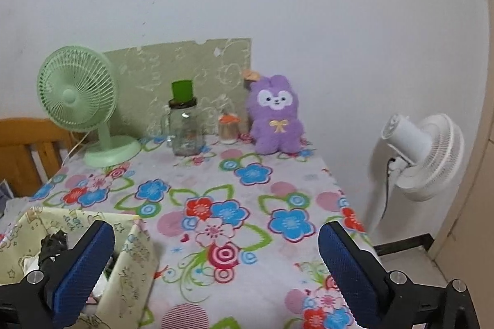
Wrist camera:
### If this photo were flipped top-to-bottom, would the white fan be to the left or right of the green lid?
Right

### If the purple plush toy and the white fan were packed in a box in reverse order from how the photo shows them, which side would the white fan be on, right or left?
Left

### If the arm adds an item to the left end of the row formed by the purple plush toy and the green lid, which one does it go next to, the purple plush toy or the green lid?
The green lid

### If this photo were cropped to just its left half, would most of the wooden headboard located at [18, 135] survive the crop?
Yes

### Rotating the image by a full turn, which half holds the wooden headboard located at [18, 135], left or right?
Left

